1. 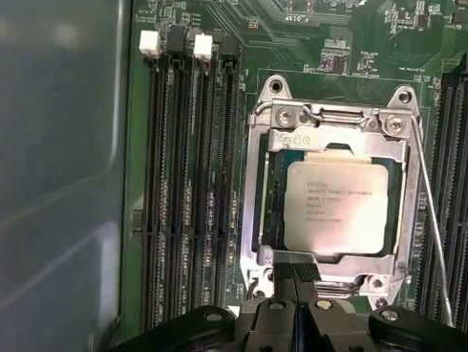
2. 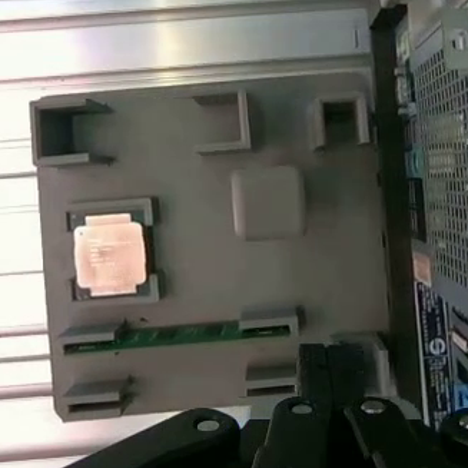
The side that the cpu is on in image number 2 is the left.
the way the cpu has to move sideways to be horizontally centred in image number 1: left.
